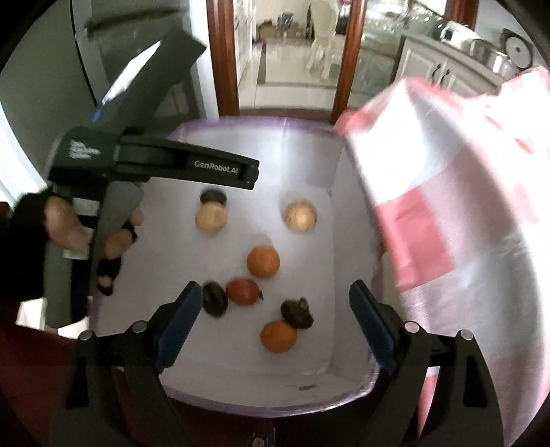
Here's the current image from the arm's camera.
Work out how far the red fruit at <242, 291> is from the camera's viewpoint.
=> Looks like 9.3 in.
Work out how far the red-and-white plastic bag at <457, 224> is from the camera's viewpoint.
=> Looks like 3.4 in.
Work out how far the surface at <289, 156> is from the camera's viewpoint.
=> Looks like 12.5 in.
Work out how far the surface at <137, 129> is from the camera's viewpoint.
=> Looks like 3.5 in.
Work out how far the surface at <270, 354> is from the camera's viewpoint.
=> Looks like 8.7 in.
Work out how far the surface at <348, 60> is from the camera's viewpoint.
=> Looks like 37.3 in.
